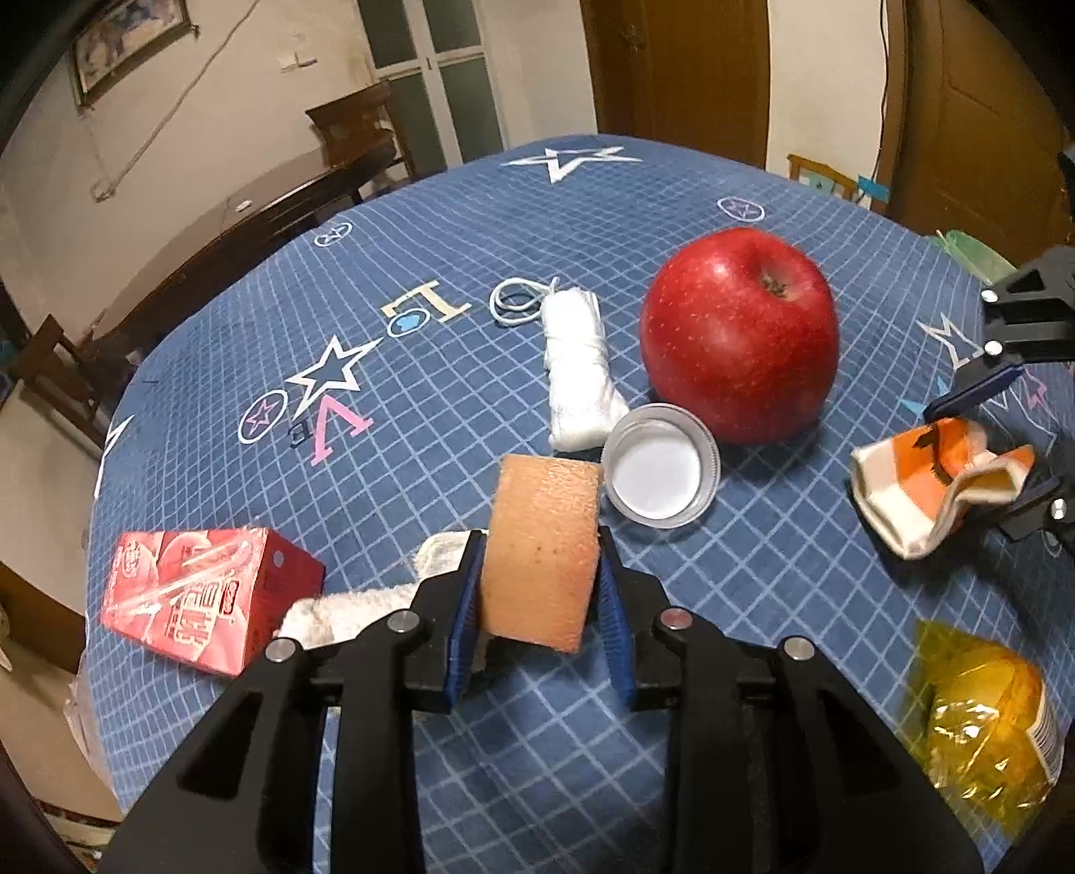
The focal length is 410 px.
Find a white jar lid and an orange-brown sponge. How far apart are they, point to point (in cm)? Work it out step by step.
White jar lid: at (659, 464), depth ≈ 13.6 cm
Orange-brown sponge: at (543, 545), depth ≈ 10.0 cm
Offset across the image ≈ 4.3 cm
Depth offset = 13.6 - 10.0 = 3.6 cm
Distance = √(offset across the image² + depth offset²) = √(4.3² + 3.6²) = 5.6 cm
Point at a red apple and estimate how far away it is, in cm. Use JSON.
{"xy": [740, 343], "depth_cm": 11.0}
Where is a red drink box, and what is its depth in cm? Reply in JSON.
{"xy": [202, 599], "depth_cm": 9.9}
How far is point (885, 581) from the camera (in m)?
0.104
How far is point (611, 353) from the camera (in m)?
0.185
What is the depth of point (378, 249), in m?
0.301
